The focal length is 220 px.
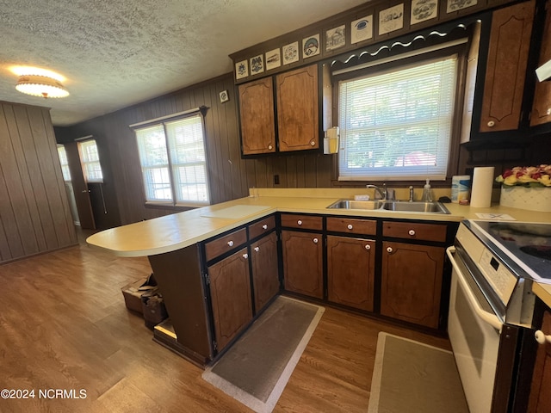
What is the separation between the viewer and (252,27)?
1.92 metres

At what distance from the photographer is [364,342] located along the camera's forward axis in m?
1.58

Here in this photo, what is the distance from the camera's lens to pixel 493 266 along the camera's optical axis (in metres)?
0.83

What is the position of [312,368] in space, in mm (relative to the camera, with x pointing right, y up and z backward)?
(235, -1043, -1406)

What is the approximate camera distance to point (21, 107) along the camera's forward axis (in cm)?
346

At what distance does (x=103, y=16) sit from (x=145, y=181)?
2.83m

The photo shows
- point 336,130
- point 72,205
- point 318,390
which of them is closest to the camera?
point 318,390

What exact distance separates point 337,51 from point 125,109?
3.87m

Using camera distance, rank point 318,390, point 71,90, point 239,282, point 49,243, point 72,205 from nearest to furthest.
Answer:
1. point 318,390
2. point 239,282
3. point 71,90
4. point 49,243
5. point 72,205

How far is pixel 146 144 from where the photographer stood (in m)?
3.89

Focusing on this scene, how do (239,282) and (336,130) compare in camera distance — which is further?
(336,130)

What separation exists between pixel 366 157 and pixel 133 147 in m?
4.02

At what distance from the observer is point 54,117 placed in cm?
432

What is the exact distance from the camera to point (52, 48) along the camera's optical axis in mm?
2045

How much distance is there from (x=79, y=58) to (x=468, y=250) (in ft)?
11.9

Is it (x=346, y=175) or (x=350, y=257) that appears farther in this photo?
(x=346, y=175)

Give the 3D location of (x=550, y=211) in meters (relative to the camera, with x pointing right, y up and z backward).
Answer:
(1.69, -0.03, -1.34)

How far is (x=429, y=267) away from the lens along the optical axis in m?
1.52

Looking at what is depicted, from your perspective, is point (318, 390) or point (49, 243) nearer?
point (318, 390)

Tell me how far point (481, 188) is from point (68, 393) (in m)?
2.97

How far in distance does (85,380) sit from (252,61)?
2873mm

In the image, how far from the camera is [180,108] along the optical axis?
3293 mm

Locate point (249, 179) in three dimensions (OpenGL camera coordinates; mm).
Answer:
(-350, 361, -2912)
